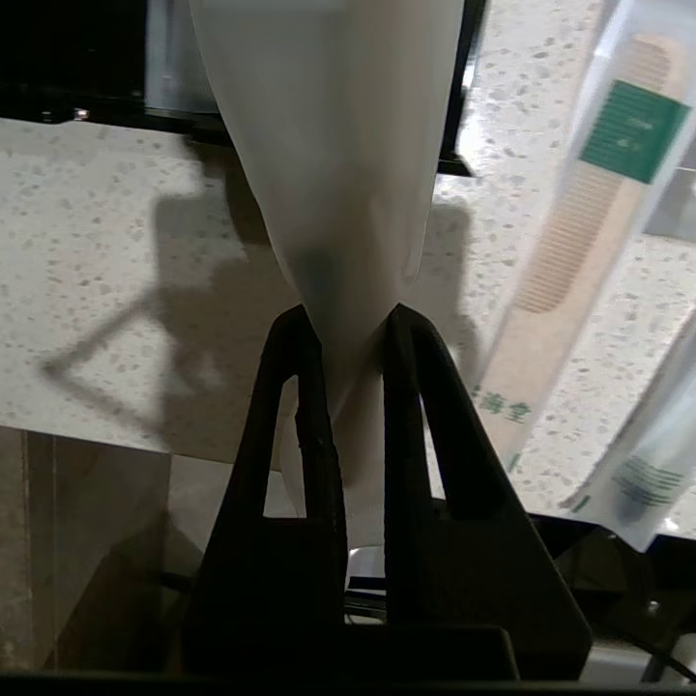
> What would you say the width of the green label at (640, 119) is?
Options: 6 centimeters | 3 centimeters
3 centimeters
